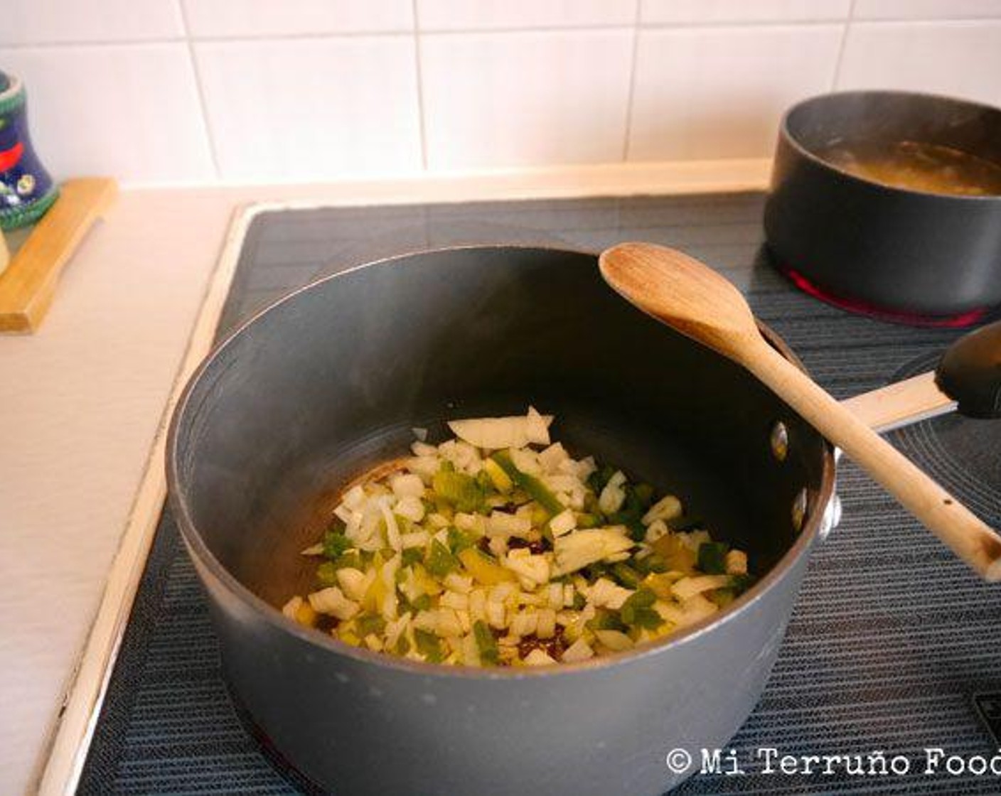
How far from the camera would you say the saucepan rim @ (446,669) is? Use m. around 0.369 m
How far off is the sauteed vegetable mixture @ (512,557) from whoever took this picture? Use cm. around 51.1 cm
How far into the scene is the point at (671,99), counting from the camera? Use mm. around 722 mm
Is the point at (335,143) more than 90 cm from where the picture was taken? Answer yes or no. no
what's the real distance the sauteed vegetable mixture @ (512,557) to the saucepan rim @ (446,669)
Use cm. around 14.4 cm
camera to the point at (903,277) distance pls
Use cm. around 59.2 cm
